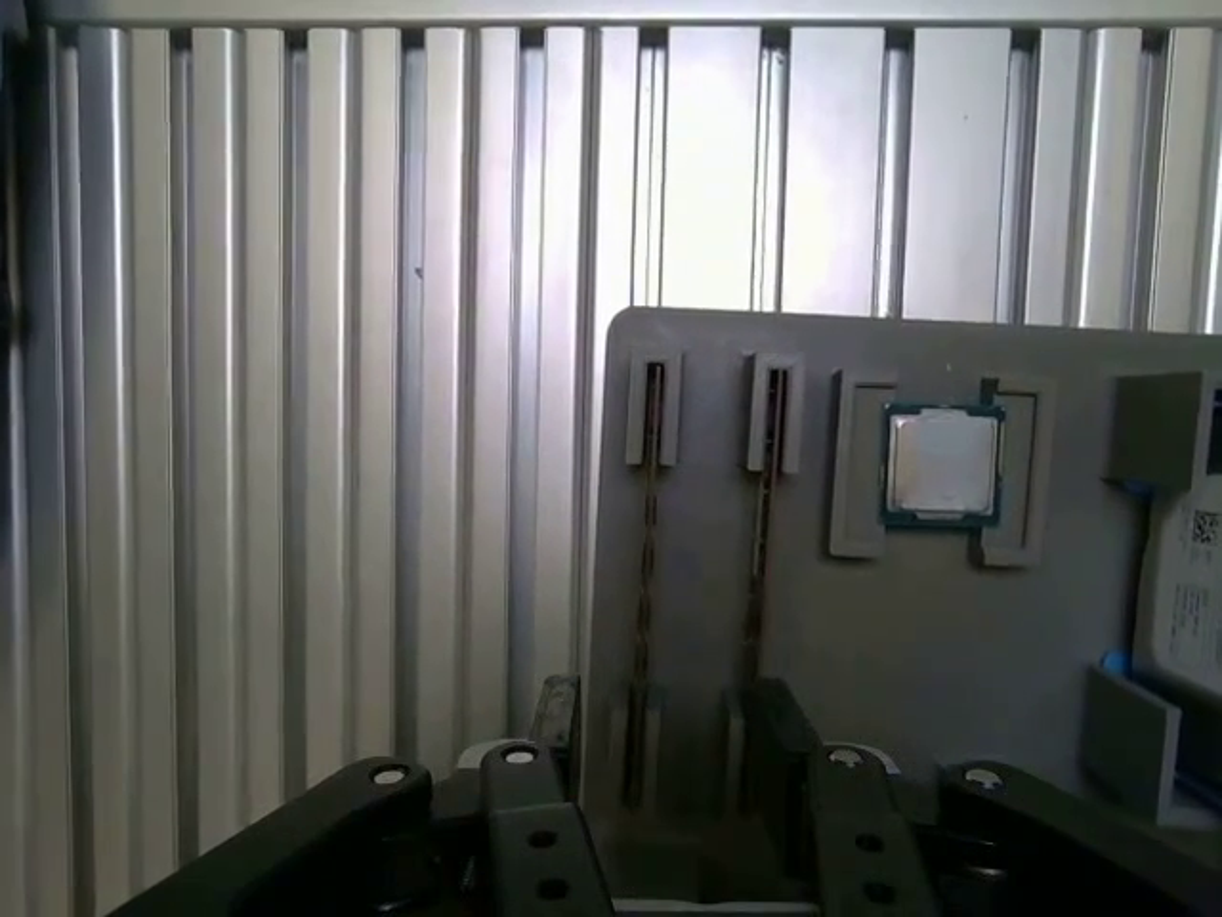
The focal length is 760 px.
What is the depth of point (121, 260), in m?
0.257
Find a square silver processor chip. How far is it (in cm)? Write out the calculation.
Pixel: (944, 447)
Edges: (941, 519), (944, 408)
Span in pixels = √((944 - 941)² + (519 - 408)²) = 111 px
Physical span ≈ 3.4 cm
Depth = focal length × physical span / span in pixels = 760 × 3.4 / 111 = 23.3 cm
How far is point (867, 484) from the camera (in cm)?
23.1
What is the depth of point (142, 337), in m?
0.258
